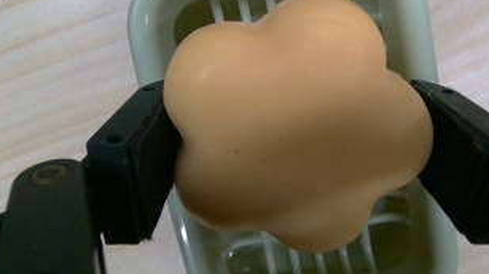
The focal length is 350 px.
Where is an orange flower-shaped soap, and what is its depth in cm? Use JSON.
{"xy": [303, 123], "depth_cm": 7.2}
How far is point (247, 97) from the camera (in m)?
0.07
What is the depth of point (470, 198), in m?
0.07
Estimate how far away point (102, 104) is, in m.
0.14
